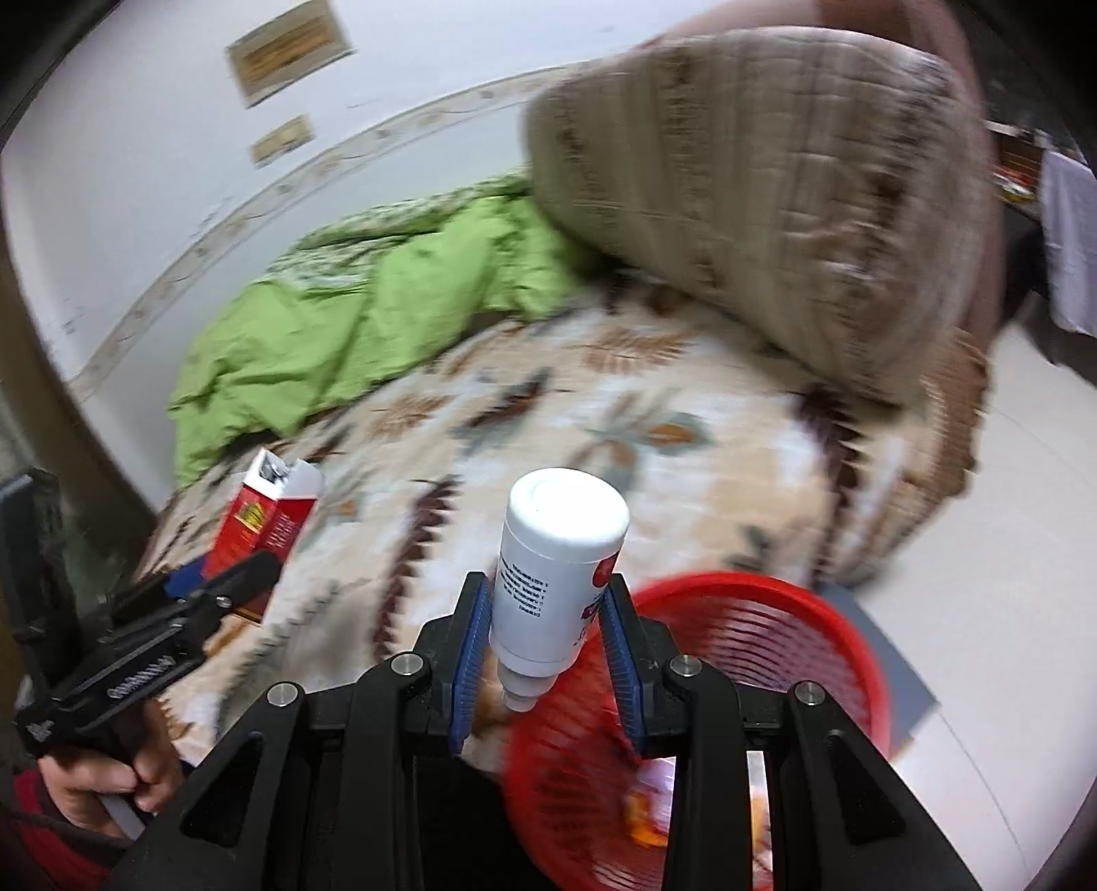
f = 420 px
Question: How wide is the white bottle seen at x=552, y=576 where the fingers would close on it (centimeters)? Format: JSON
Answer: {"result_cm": 2.8}

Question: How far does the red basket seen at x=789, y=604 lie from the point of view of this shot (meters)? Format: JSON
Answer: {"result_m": 0.208}

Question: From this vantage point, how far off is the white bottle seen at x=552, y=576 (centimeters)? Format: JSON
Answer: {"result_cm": 10.1}

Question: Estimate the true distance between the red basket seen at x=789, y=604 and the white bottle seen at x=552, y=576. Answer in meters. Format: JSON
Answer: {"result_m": 0.186}

